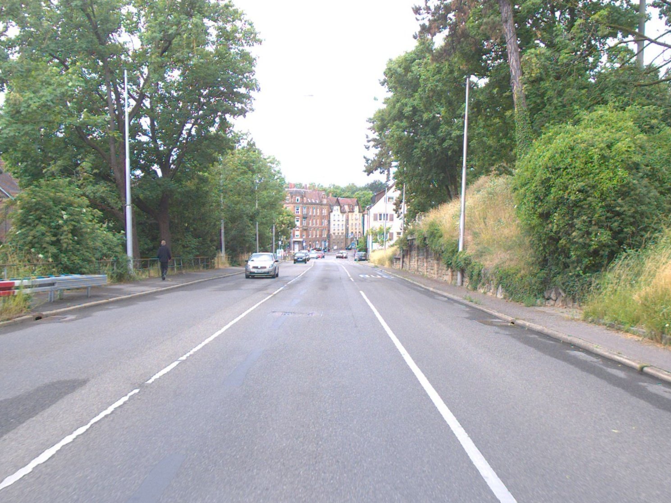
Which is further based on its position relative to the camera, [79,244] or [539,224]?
[79,244]

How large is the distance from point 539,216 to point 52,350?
13.7 m

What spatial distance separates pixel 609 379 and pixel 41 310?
42.9 ft

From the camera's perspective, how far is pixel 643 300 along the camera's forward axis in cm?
1337

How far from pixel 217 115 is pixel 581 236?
27.1 metres

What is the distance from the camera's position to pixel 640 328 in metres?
13.3

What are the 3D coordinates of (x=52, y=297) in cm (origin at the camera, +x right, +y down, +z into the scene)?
(-766, 119, 1976)

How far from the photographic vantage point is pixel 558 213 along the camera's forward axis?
19.4 metres

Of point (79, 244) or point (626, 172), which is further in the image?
point (79, 244)

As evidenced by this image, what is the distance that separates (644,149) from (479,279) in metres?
9.77

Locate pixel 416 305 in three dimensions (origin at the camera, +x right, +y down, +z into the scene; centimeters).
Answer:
(245, 154, 2193)

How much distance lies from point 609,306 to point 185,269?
34367 millimetres

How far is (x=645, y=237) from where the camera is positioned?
767 inches

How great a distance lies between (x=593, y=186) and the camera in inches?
739

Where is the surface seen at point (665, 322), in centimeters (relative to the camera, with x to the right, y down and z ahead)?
(562, 116, 1235)

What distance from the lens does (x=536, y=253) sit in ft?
72.4

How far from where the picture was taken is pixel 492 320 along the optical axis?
17365 millimetres

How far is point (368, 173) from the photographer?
7715cm

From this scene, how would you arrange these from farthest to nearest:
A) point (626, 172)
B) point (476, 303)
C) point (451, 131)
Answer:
point (451, 131), point (476, 303), point (626, 172)

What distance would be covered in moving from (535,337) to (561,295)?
7.19 meters

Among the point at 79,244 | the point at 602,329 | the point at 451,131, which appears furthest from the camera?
the point at 451,131

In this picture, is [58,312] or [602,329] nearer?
[602,329]

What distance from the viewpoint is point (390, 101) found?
170 ft
